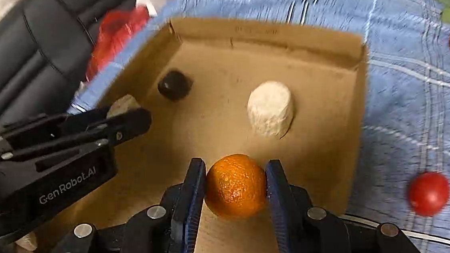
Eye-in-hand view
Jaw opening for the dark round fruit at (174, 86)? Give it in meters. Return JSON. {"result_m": 0.029}
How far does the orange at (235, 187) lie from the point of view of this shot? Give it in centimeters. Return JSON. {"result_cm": 10.6}
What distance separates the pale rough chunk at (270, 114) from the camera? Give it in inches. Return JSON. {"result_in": 6.3}
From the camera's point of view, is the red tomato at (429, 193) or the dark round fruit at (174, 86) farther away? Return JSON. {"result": "dark round fruit"}
